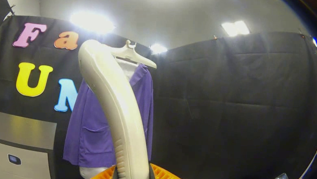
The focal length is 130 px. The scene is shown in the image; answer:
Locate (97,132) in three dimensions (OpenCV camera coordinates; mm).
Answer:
(-254, 204, 493)

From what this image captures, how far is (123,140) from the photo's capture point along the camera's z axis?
10.5 cm

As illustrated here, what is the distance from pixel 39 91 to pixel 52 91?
11.0cm

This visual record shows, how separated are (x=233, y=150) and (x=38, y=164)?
937 millimetres

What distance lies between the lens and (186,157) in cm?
83.3

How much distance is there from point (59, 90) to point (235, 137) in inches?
50.89

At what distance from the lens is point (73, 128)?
1.468 feet

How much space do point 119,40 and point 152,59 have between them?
1.391ft

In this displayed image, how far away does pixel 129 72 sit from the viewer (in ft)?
2.132

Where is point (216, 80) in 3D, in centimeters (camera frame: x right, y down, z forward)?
(41.5, -8.4, 88.3)

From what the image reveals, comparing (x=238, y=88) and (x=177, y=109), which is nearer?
(x=238, y=88)

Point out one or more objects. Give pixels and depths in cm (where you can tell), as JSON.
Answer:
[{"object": "white mannequin torso", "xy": [91, 172], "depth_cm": 43.9}, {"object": "purple short-sleeved shirt", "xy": [87, 127], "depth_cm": 47.2}, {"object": "grey cabinet-like machine", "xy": [4, 148]}, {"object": "black cloth wall", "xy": [236, 111], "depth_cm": 71.6}, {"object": "white plastic hanger", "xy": [134, 55]}, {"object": "garment steamer", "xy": [118, 119], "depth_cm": 11.0}]

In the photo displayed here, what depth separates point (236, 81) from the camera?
2.512 feet

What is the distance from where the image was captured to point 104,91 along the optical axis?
114 mm

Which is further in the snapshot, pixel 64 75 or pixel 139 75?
pixel 64 75

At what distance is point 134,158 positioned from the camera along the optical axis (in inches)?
3.92

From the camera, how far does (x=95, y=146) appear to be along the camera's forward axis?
47.7cm

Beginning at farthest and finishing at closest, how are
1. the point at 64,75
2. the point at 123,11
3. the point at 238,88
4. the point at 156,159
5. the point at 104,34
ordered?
the point at 123,11, the point at 104,34, the point at 156,159, the point at 64,75, the point at 238,88
